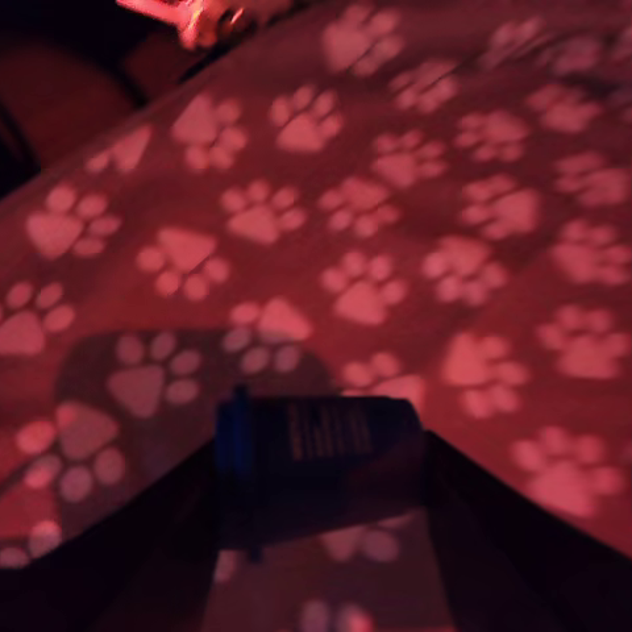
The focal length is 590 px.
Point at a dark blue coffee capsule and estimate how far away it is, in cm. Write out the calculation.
Pixel: (312, 466)
Edges: (216, 470), (419, 479)
Apparent size = √((419 - 216)² + (479 - 470)²) = 203 px
Physical size ≈ 4.0 cm
Depth = focal length · physical size / apparent size = 590 · 4.0 / 203 = 11.6 cm
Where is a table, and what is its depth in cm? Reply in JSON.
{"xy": [427, 237], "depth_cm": 25.0}
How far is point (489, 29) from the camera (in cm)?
26.3
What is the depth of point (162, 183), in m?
0.246
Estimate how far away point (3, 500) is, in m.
0.185
